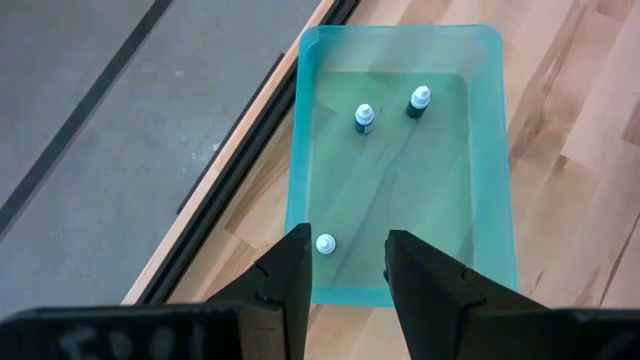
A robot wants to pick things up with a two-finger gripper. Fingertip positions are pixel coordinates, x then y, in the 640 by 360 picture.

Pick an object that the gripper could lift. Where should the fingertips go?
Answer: [[399, 101], [434, 114]]

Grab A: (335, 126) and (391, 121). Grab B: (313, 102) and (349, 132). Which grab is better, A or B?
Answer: A

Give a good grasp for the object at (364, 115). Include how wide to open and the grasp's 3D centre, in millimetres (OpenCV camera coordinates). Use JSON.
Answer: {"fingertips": [[345, 123], [381, 125]], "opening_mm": 38, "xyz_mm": [43, -62, 345]}

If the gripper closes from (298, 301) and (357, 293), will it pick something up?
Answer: No

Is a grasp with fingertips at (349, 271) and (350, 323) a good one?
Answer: Yes

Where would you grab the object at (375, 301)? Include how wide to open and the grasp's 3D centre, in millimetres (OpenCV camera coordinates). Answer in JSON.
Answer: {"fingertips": [[351, 280], [351, 312]], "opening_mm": 29, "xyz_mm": [26, 106, 301]}

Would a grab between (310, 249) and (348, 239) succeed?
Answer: Yes

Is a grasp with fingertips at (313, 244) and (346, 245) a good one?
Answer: Yes

